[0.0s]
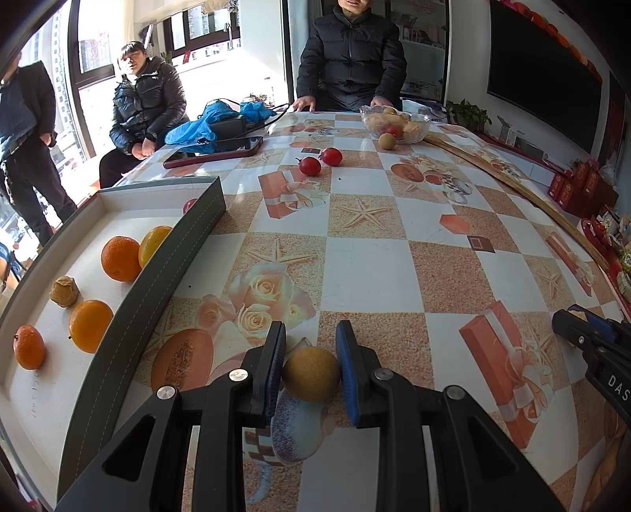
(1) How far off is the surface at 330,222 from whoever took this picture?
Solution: About 8 inches
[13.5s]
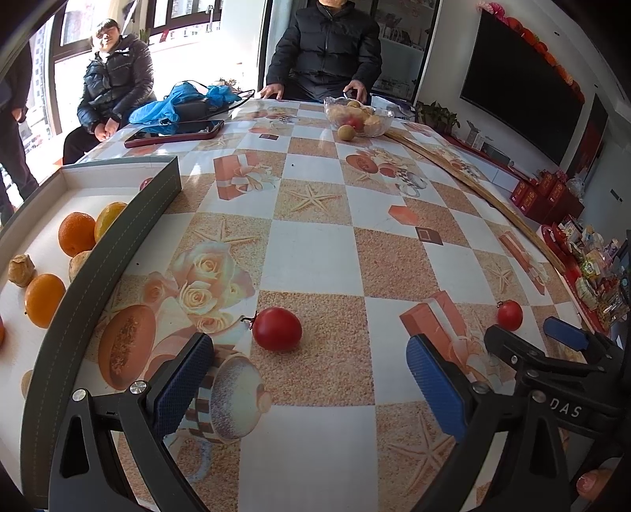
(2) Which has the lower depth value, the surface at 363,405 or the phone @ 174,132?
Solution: The surface at 363,405
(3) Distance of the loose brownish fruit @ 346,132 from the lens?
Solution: About 12 inches
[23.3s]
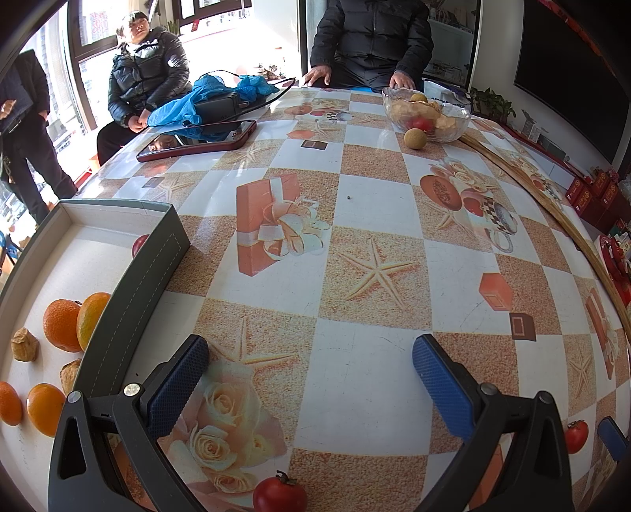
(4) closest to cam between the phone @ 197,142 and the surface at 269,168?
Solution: The surface at 269,168
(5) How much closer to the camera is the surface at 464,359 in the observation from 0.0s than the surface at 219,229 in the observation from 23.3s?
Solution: 2 inches
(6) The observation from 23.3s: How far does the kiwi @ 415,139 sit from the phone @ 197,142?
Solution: About 10 inches
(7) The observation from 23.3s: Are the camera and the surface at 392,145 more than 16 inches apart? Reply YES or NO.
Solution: NO
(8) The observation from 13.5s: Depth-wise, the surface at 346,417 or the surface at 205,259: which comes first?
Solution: The surface at 346,417
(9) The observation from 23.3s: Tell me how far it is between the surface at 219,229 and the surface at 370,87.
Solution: About 44 inches
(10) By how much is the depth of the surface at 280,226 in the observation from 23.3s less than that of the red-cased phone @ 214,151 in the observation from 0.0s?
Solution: 6 inches
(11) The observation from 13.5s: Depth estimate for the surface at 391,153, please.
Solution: About 13 inches
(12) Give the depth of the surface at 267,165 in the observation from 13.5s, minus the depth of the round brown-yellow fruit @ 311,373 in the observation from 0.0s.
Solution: 6 inches
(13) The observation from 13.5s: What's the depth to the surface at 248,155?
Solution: About 10 inches
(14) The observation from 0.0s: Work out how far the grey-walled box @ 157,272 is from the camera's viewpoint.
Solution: About 5 inches
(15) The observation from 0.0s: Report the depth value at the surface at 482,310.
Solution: About 5 inches
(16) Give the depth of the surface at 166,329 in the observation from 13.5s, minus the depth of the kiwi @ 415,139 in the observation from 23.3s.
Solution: -4 inches
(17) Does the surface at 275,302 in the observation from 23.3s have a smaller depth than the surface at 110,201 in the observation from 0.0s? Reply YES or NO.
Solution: YES
